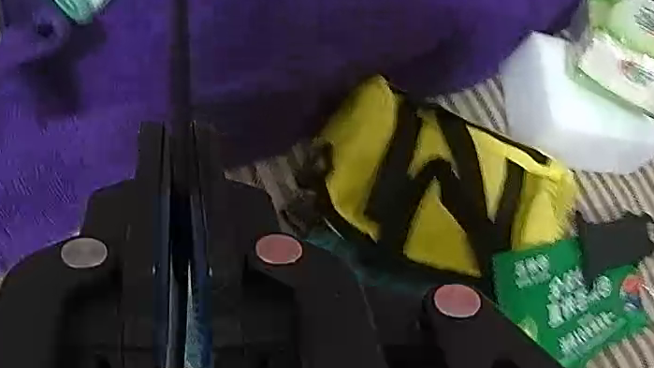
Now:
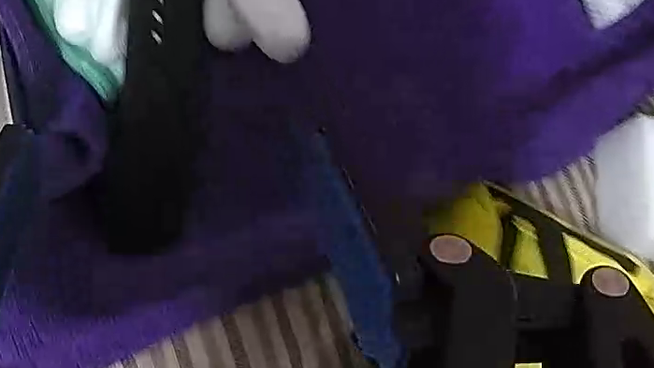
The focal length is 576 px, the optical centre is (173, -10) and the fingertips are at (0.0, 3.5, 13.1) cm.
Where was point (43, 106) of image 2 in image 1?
[24, 13]
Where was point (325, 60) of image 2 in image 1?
out of view
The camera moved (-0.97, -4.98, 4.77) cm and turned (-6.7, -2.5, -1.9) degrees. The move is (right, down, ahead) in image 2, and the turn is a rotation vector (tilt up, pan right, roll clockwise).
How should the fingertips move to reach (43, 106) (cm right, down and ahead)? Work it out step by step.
In image 1: (24, 13)
Lens distortion: small
Corrected for the turn = (24, 13) rotated by (6.7, 2.5, 1.9) degrees = (51, -59)
Shift in y = -59 − 106 = -165 px
Pixels from centre = -59 − (-10) = -49 px
Depth = (focal length × move down − pixels from centre × move ahead) / shift = (576 × (-4.98) − (-49) × 4.77) / (-165) = (-2868.48 − (-233.73)) / (-165) = -2634.75 / (-165) = 16.0 cm
Right of the camera = (x − centre x) × depth / focal length = (43 − 173) × 16.0 / 576 = -3.6 cm
Down from the camera = (y − centre y) × depth / focal length = (106 − (-10)) × 16.0 / 576 = 3.2 cm
From the fingertips = (right, down, depth) − fingertips = (-3.6, 3.2, 16.0) − (0.0, 3.5, 13.1) = (-3.6, -0.3, 2.9) cm
Would the fingertips close on that exact spot? no
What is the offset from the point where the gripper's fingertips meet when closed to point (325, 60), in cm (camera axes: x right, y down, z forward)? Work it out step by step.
In image 1: out of view, so can't triangulate
Depth ≈ 19.6 cm
Right of the camera = (x − centre x) × depth / focal length = (325 − 173) × 19.6 / 576 = 5.2 cm
Down from the camera = (y − centre y) × depth / focal length = (60 − (-10)) × 19.6 / 576 = 2.4 cm
From the fingertips = (right, down, depth) − fingertips = (5.2, 2.4, 19.6) − (0.0, 3.5, 13.1) = (5.2, -1.1, 6.5) cm
Would the fingertips close on that exact spot? no
